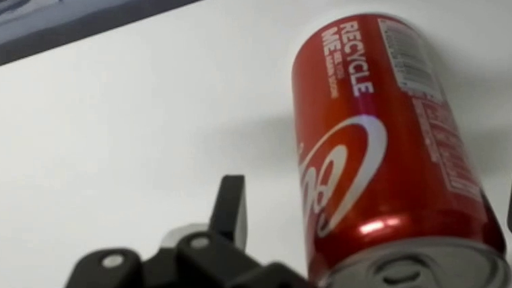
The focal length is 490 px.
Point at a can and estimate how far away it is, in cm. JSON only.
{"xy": [405, 239], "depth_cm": 13.0}
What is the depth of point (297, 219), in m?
0.284
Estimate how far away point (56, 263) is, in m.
0.306
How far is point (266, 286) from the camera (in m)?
0.092
